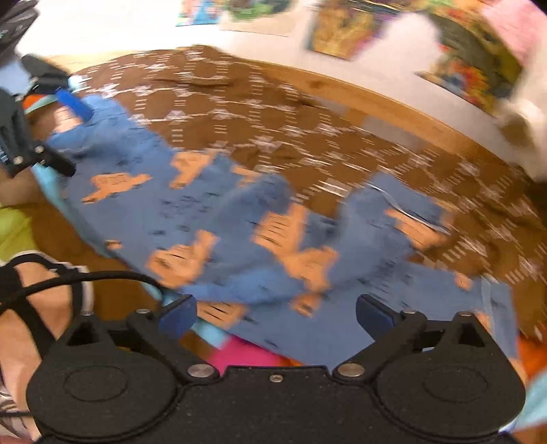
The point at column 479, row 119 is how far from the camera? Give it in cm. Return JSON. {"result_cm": 43.0}
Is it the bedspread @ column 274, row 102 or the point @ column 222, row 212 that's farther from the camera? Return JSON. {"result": "bedspread"}
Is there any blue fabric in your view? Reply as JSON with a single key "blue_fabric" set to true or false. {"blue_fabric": true}
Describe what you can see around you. A rumpled blue cloth with orange patches lies on top of a brown cloth with a pale pattern. Black gripper parts fill the bottom of the view, and another dark mechanical device with a blue part reaches in at the upper left. Behind the cloth is a wooden edge and a pale wall with colorful pictures on it.
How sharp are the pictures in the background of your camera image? They look soft and somewhat blurry.
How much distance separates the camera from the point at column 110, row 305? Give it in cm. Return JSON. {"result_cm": 17.0}
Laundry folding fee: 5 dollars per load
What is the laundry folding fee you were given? 5 dollars per load
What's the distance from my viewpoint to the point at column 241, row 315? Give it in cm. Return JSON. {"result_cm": 18.4}
